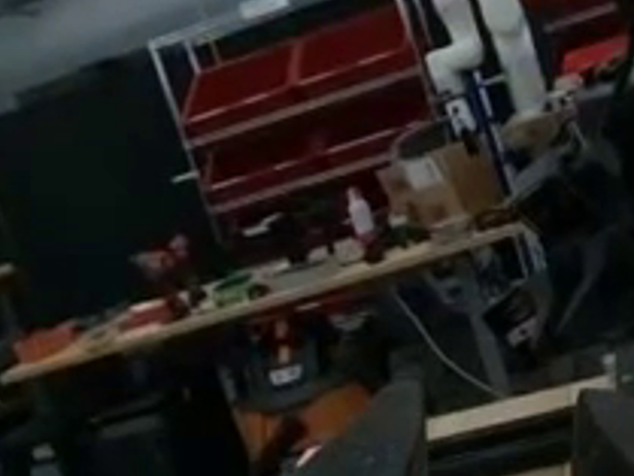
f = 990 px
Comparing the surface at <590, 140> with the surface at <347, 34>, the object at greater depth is the surface at <347, 34>.
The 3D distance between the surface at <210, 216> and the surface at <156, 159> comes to 1.4 feet.
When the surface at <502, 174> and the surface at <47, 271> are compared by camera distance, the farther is the surface at <47, 271>.
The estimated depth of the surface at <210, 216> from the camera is 13.7 feet.
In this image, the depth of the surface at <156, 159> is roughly 14.5 feet.
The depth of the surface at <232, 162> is 13.6 feet.
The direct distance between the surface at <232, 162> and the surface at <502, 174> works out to 5.0 feet.
